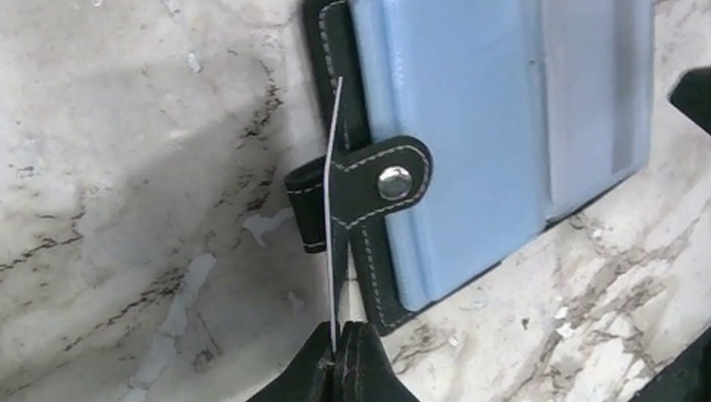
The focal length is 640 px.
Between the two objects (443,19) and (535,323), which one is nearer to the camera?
(443,19)

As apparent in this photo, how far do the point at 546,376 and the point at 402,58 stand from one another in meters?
0.17

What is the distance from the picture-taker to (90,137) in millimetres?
139

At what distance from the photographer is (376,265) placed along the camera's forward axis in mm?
190

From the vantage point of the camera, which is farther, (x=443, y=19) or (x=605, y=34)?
(x=605, y=34)

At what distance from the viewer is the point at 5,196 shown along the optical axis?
0.13 meters

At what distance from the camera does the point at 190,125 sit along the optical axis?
0.15m

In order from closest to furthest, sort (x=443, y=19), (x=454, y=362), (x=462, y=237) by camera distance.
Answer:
(x=443, y=19) < (x=462, y=237) < (x=454, y=362)

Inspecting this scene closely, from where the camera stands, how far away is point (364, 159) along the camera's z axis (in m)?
0.17

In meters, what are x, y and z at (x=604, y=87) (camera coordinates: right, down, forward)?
(0.092, -0.041, 0.236)

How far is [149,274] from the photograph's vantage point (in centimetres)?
15.2

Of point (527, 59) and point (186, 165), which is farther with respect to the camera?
point (527, 59)

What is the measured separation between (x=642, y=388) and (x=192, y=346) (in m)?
0.27

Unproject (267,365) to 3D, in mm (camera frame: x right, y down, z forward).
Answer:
(-25, 47, 178)

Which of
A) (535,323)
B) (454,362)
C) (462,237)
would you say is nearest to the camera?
(462,237)

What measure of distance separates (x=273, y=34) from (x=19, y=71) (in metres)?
0.06

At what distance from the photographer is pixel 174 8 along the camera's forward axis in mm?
145

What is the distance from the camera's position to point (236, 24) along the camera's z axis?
154 mm

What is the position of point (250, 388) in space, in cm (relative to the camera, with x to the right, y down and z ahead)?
(-2.9, 5.3, 17.6)

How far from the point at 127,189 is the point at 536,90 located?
0.13m

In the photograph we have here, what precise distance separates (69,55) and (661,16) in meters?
0.23

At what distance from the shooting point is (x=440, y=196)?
0.631ft
